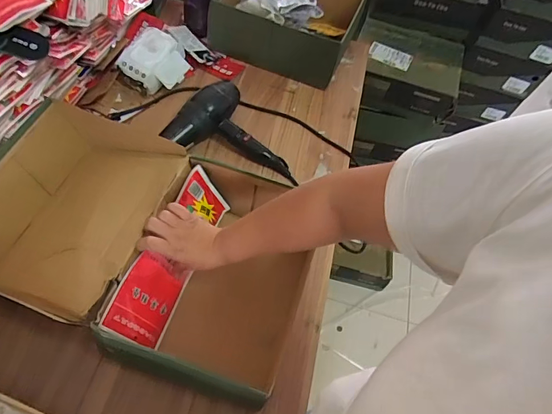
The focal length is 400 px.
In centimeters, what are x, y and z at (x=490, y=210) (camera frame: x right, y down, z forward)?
(12.2, 0.2, 24.5)

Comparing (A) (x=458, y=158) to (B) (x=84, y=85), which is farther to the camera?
(B) (x=84, y=85)

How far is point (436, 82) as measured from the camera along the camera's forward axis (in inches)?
51.31

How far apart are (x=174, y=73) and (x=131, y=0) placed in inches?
7.78

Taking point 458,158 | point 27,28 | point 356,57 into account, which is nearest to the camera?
point 458,158

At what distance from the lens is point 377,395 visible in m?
0.242

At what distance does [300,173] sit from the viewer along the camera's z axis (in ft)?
2.793

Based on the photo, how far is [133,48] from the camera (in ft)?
2.776

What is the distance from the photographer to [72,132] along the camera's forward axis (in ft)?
2.251

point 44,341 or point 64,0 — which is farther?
point 64,0

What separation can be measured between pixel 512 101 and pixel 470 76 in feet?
0.653

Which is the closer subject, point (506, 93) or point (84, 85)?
point (84, 85)

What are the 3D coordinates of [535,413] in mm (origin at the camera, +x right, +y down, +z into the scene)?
(108, 87, 179)

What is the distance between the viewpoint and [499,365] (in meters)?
0.198

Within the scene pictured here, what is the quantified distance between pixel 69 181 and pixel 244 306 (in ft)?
1.319

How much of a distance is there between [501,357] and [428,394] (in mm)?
41

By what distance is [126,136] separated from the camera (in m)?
0.698

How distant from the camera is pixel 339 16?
119.4cm

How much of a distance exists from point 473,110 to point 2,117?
60.14 inches

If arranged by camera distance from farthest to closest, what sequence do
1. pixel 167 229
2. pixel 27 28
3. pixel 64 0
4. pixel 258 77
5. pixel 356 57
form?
pixel 356 57 → pixel 258 77 → pixel 64 0 → pixel 27 28 → pixel 167 229

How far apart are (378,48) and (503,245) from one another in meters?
1.199

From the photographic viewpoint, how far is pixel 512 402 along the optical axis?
0.187 metres

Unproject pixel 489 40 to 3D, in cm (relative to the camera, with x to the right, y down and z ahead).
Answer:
(65.9, -51.9, 134.3)
